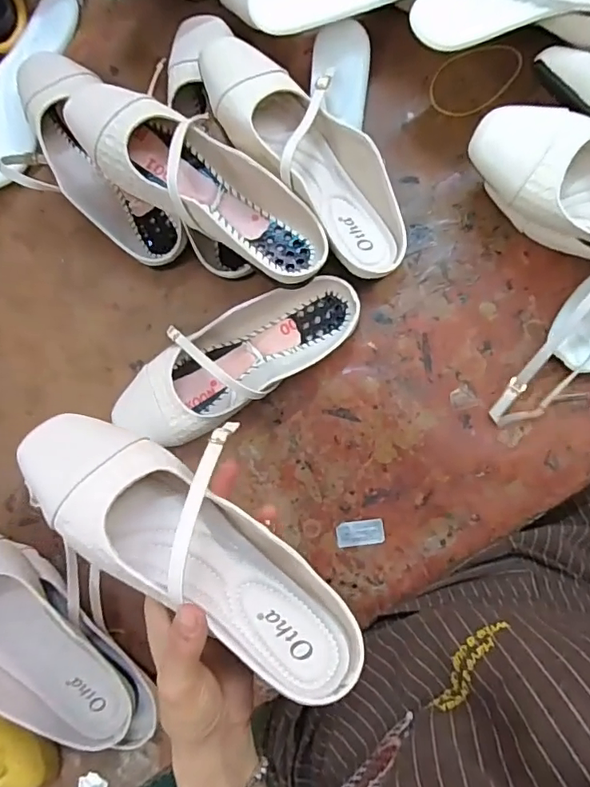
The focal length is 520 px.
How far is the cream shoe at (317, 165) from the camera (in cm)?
42.7
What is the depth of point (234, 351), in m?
0.42
